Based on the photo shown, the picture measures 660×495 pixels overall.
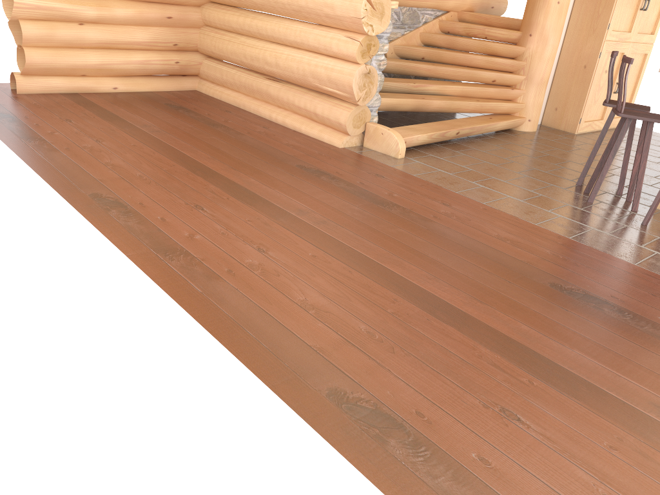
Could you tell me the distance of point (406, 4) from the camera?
25.3 feet

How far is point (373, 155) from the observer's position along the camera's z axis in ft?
20.0

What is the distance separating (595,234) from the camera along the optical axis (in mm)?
4672

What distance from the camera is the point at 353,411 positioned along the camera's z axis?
2.39m

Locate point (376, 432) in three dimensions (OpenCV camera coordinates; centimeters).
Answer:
(18, 74, 229)

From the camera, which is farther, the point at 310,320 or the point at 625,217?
the point at 625,217

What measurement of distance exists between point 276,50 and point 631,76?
19.4 ft

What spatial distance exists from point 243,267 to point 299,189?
1526 mm

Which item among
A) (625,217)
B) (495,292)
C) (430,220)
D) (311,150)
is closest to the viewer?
(495,292)

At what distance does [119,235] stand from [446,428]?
7.76ft

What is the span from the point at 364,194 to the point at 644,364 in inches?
101

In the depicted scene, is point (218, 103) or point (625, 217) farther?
point (218, 103)

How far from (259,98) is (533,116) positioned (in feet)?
12.9

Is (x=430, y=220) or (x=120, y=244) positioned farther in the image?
(x=430, y=220)

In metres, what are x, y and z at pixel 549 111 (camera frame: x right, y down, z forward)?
(3.34, -2.07, 8.70)

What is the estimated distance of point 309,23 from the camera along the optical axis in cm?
639

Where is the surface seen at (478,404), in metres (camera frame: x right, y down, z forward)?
(0.66, 0.69, 2.52)

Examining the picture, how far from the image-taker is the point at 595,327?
328 cm

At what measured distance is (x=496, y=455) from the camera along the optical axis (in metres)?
2.25

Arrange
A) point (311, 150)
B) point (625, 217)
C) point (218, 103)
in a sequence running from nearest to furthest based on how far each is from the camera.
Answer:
point (625, 217), point (311, 150), point (218, 103)

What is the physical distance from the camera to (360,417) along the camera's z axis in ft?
7.73

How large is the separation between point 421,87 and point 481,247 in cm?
385

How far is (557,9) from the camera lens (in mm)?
7607
